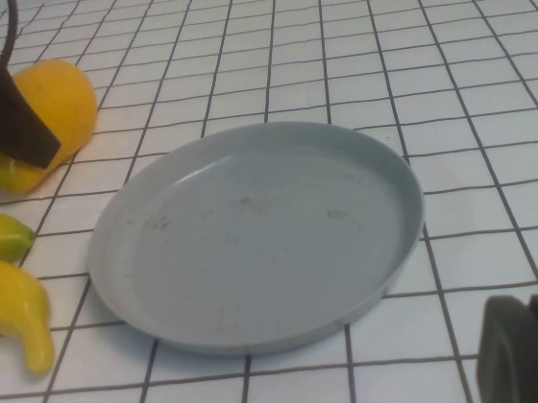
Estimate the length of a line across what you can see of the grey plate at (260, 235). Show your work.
True size ~ 19.6 cm
Edge pixels: (91, 238), (418, 238)
Size in pixels = 418 - 91 = 327 px
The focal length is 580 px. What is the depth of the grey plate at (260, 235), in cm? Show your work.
Distance = focal length * true size / size in pixels = 580 * 19.6 / 327 = 34.8 cm
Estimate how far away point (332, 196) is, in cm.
38.4
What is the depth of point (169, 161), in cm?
41.6
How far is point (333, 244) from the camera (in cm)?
35.0
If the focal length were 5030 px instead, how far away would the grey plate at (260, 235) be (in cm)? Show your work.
Distance = focal length * true size / size in pixels = 5030 * 19.6 / 327 = 301.5 cm
